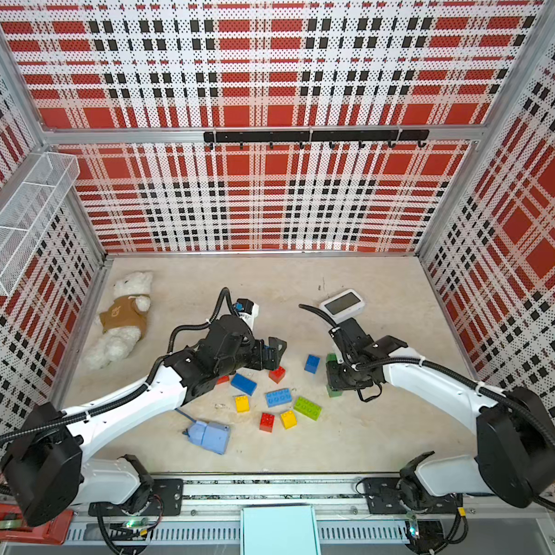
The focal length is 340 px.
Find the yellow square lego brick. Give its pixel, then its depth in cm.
(242, 403), 86.7 cm
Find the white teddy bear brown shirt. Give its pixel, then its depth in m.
(122, 325), 0.948 m
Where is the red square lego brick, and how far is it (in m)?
(267, 422), 0.819 m
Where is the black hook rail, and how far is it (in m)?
(391, 137), 0.913 m
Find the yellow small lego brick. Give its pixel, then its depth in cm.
(288, 418), 84.8 cm
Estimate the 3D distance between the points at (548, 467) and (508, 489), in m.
0.06
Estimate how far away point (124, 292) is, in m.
1.02
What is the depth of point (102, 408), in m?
0.47
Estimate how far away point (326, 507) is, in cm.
74.0
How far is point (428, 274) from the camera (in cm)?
122.3
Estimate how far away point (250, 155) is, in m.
0.99
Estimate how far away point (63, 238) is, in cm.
105.7
